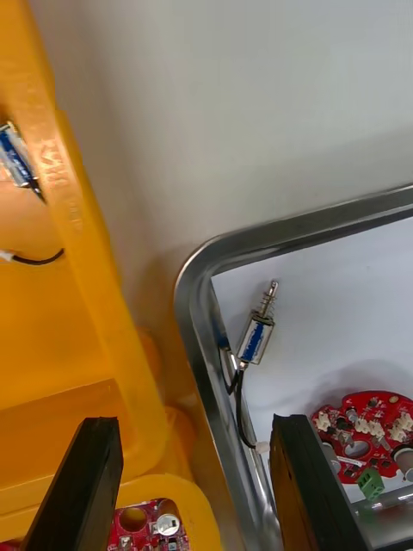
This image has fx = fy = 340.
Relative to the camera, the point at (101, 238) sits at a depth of 14 centimetres.
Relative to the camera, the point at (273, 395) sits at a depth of 23 centimetres.
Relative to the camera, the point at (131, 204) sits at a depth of 20 centimetres.
